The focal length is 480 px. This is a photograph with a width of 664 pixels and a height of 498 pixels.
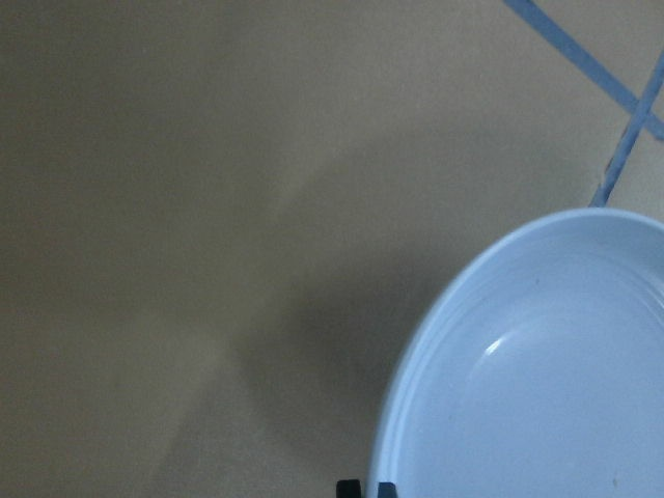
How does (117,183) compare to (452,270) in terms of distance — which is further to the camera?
(452,270)

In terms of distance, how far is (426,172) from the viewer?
226 mm

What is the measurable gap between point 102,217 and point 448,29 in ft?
0.557

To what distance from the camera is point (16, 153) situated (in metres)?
0.169

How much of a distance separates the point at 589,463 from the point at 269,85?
212 mm

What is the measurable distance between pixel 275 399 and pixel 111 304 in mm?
81

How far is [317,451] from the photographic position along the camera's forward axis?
0.744 ft

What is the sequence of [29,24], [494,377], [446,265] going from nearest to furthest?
[29,24]
[494,377]
[446,265]

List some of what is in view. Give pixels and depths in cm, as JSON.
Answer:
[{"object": "light-blue plate", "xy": [519, 394], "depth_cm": 20.3}]

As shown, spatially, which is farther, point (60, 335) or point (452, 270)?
point (452, 270)

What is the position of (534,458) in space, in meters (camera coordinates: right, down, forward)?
(0.086, 0.087, 0.204)

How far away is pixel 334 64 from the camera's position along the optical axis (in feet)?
0.669

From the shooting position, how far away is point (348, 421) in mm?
229

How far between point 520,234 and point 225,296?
119 mm

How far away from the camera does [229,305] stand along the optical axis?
0.664 ft

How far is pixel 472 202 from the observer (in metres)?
0.238

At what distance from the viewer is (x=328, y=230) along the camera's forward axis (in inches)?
8.39

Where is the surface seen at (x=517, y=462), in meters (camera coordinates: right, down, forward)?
(0.077, 0.088, 0.201)
